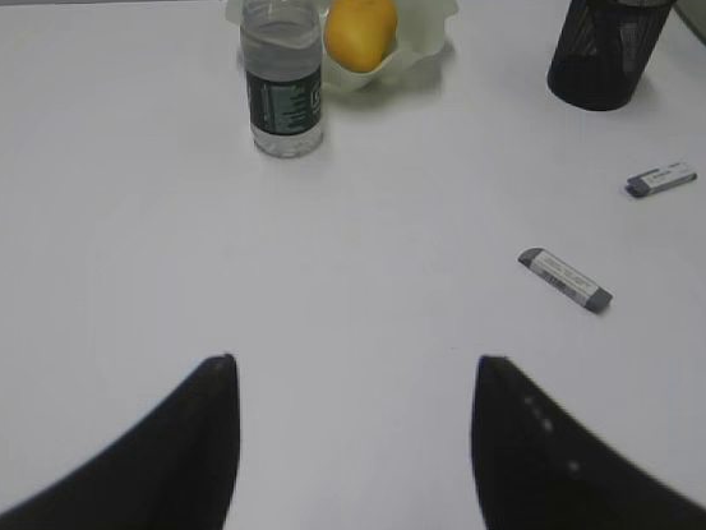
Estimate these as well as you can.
For a loop over y counting down from height-1 in top-left-origin pixel coordinates, which is reached first, the eraser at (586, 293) or the bottle at (282, 47)?
the eraser
Which side of the eraser would I tap, left or right as seen in the image, to move it closer to the bottle at (282, 47)?
right
If I crop the image to keep only what lies left of the gripper, will the eraser still be in the crop?
no
Relative to the gripper, which way, left or right in the camera view, is the bottle at (282, 47)'s sideways misalignment?
left
